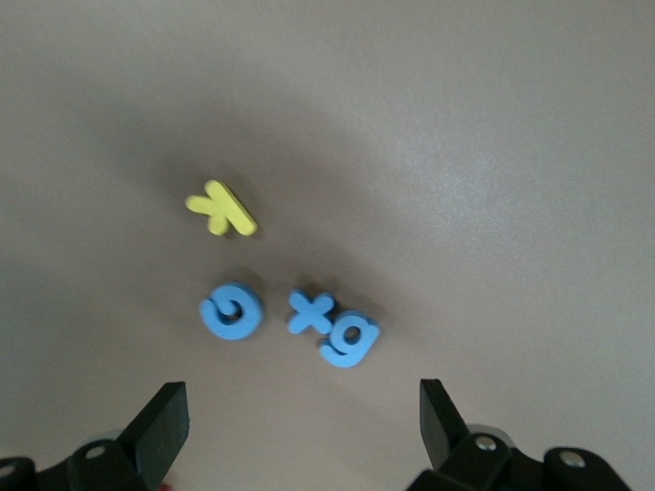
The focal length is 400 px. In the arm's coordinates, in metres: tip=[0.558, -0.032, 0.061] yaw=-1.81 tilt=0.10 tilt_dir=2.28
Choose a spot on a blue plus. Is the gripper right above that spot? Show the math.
Blue plus: pixel (312, 312)
Spot straight below the gripper: (315, 330)
Error right in the image ≈ -0.002 m
Error up in the image ≈ 0.012 m
Image right, in the arm's axes = (cos(yaw), sin(yaw)) = (cos(-1.81), sin(-1.81)) = (-0.237, -0.972)
Image up, in the arm's axes = (-sin(yaw), cos(yaw)) = (0.972, -0.237)
Move = error right × image right + error up × image up = -0.002 × (-0.237, -0.972) + 0.012 × (0.972, -0.237) = (0.012, -0.001) m
New position = tip + move = (0.558, -0.032) + (0.012, -0.001) = (0.570, -0.033) m
Length of the move = √(0.012² + (-0.001)²) = 0.012 m
Lined up (within 0.02 m)? 0.012 < 0.02, so yes
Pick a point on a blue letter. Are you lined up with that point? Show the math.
Blue letter: pixel (230, 312)
Spot straight below the gripper: (315, 330)
Error right in the image ≈ -0.047 m
Error up in the image ≈ 0.012 m
Image right, in the arm's axes = (cos(yaw), sin(yaw)) = (cos(-1.81), sin(-1.81)) = (-0.237, -0.972)
Image up, in the arm's axes = (-sin(yaw), cos(yaw)) = (0.972, -0.237)
Move = error right × image right + error up × image up = -0.047 × (-0.237, -0.972) + 0.012 × (0.972, -0.237) = (0.023, 0.043) m
New position = tip + move = (0.558, -0.032) + (0.023, 0.043) = (0.581, 0.011) m
Length of the move = √(0.023² + 0.043²) = 0.049 m
Lined up (within 0.02 m)? 0.049 ≥ 0.02, so no
